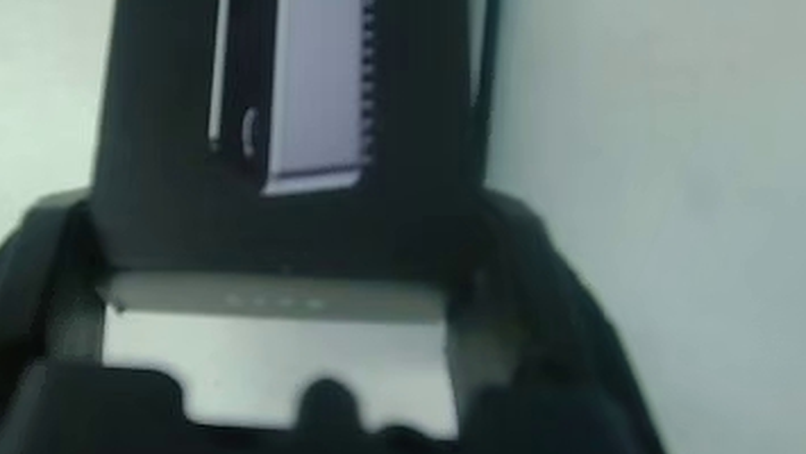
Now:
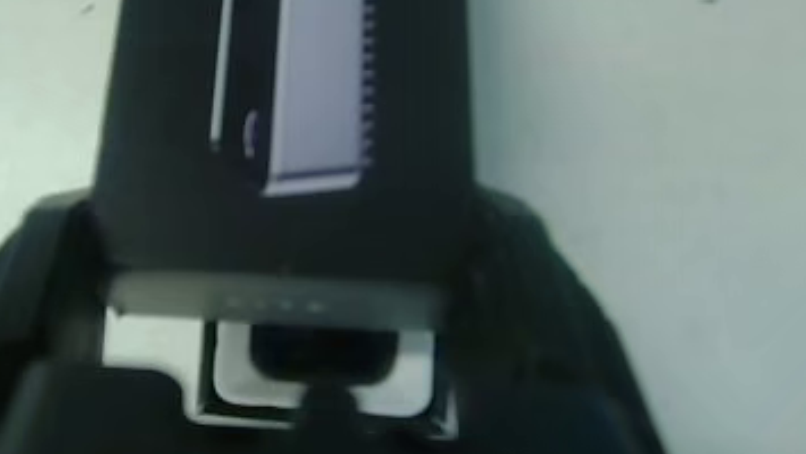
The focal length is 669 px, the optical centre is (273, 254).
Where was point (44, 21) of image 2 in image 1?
out of view
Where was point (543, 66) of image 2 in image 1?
out of view
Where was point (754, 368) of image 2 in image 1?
[753, 233]
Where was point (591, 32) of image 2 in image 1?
out of view
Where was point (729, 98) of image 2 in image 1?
out of view
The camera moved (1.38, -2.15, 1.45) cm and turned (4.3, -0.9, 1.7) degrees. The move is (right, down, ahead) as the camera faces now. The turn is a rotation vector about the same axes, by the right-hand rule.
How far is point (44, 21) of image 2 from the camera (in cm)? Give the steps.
Same point in image 1: out of view, so can't triangulate
Estimated depth ≈ 16.8 cm
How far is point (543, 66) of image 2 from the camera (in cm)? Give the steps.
Same point in image 1: out of view, so can't triangulate
Estimated depth ≈ 15.7 cm
